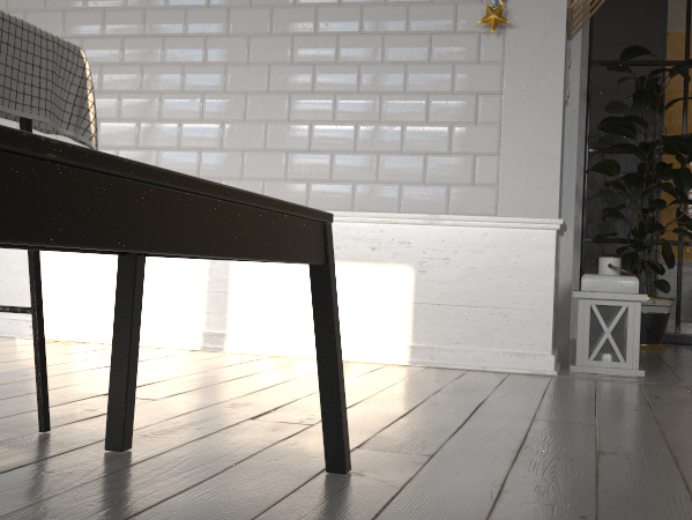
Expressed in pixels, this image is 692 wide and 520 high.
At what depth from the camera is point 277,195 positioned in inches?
164

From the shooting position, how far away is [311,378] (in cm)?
336

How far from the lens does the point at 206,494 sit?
160 cm

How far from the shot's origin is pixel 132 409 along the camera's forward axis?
1918 millimetres

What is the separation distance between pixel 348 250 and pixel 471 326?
0.58 metres

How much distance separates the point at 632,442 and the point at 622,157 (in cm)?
450

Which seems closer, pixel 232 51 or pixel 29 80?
pixel 29 80

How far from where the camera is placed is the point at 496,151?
397cm

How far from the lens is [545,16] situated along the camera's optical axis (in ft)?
12.9

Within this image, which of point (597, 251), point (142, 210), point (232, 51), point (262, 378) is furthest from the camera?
point (597, 251)

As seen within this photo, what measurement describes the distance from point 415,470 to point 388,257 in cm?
223

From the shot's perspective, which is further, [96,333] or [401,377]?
[96,333]

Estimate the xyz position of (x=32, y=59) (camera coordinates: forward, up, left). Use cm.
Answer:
(187, 37, 58)

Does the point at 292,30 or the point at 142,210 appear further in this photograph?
the point at 292,30

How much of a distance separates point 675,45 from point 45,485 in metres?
5.80

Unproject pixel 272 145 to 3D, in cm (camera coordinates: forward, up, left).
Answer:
(418, 47, 30)

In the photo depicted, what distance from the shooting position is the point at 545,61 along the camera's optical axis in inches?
155

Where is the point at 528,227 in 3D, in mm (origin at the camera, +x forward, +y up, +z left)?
(3940, 127, -702)

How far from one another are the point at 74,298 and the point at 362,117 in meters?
1.47

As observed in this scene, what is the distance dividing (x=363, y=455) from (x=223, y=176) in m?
2.40

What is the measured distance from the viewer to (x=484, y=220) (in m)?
3.97

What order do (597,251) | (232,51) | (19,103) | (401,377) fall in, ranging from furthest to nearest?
(597,251) → (232,51) → (401,377) → (19,103)

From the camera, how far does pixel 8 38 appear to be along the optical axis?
179 cm
